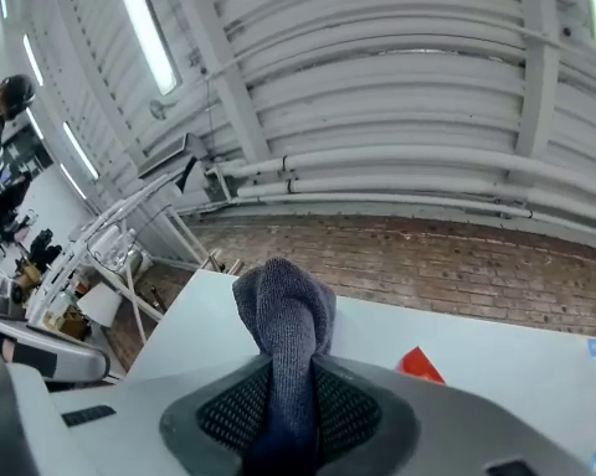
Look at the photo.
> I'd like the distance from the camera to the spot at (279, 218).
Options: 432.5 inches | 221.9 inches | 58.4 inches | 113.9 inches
58.4 inches
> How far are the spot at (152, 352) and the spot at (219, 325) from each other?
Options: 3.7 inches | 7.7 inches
3.7 inches
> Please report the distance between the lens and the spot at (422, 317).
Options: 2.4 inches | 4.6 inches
4.6 inches
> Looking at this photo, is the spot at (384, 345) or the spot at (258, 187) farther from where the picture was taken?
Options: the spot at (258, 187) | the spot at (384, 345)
the spot at (258, 187)
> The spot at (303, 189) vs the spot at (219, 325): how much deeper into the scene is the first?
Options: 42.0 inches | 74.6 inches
42.0 inches
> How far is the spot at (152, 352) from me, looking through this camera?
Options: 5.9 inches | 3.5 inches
5.9 inches
